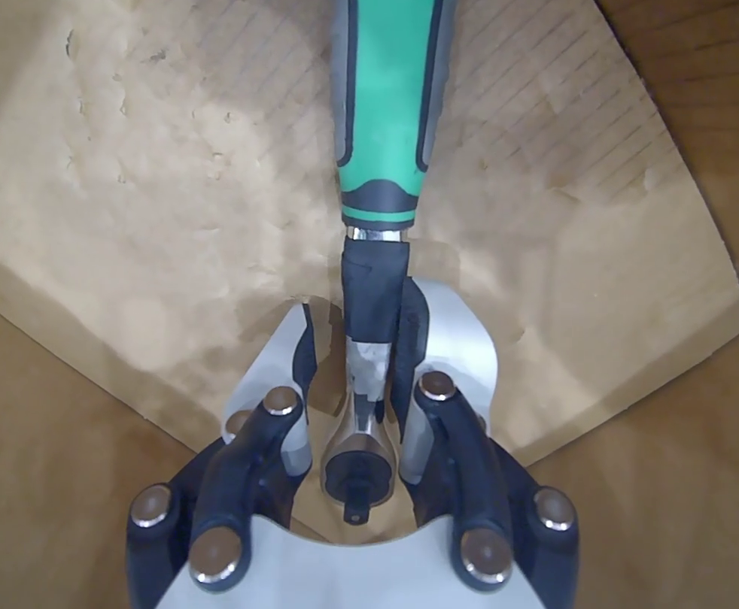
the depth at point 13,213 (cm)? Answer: 14.7
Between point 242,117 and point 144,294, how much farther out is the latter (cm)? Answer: 3.1
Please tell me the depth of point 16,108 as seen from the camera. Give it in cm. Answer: 12.9
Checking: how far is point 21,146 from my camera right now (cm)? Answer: 13.5
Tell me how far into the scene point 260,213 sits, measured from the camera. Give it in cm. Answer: 15.2
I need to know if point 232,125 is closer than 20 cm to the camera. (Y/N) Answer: Y
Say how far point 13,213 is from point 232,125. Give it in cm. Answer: 10.5
